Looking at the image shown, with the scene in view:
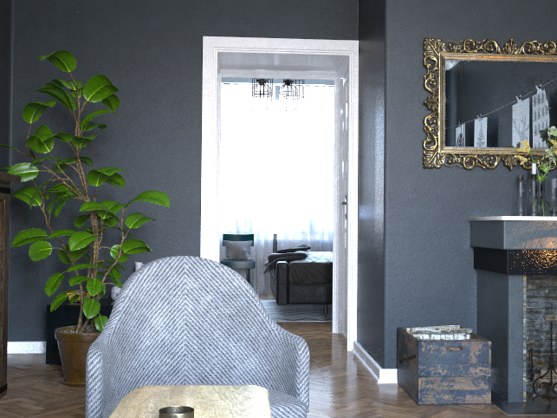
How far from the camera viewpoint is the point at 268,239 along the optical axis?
1012 centimetres

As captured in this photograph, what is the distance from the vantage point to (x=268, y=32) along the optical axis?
564 cm

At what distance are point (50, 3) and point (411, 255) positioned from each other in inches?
125

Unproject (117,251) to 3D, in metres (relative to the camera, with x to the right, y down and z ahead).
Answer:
(-0.95, 0.25, 4.56)

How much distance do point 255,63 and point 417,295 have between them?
2.65 metres

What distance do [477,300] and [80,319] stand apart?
231cm

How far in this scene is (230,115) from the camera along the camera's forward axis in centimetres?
1016

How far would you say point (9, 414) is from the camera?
12.2ft

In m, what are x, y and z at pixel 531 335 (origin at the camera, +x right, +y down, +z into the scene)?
(1.49, 0.74, 4.48)

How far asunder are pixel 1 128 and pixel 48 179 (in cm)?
47

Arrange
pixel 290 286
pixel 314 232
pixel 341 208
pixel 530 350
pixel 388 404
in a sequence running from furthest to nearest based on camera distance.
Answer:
pixel 314 232 → pixel 290 286 → pixel 341 208 → pixel 530 350 → pixel 388 404

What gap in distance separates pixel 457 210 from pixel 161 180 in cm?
219

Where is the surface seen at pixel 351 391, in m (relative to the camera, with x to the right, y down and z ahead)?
(0.40, 1.01, 4.23)

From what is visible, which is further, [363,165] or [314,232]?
[314,232]

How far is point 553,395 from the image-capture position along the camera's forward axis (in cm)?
410

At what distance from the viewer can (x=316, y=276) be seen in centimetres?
745

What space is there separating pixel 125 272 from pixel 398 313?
82.9 inches

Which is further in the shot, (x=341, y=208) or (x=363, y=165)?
(x=341, y=208)

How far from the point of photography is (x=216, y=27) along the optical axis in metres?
5.63

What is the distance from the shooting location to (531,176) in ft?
14.3

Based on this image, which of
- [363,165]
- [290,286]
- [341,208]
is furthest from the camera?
[290,286]

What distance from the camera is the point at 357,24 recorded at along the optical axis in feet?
18.6

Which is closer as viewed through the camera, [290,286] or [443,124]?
[443,124]
